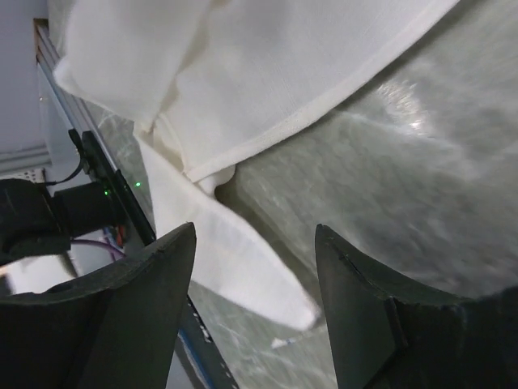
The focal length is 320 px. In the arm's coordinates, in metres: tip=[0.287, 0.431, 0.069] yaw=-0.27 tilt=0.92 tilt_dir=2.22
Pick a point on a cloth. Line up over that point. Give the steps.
Cloth: pixel (218, 79)
Spot straight below the gripper: (321, 202)
Offset right in the image ≈ -0.069 m
Offset up in the image ≈ 0.066 m
Image right, in the arm's axes = (cos(yaw), sin(yaw)) = (cos(-0.27), sin(-0.27)) = (0.964, -0.267)
Image up, in the arm's axes = (-sin(yaw), cos(yaw)) = (0.267, 0.964)
Move = offset right × image right + offset up × image up = -0.069 × (0.964, -0.267) + 0.066 × (0.267, 0.964) = (-0.049, 0.082) m
New position = tip + move = (0.287, 0.431) + (-0.049, 0.082) = (0.238, 0.513) m
Distance to move = √((-0.049)² + 0.082²) = 0.096 m
Already lined up (within 0.02 m)? 0.096 ≥ 0.02, so no
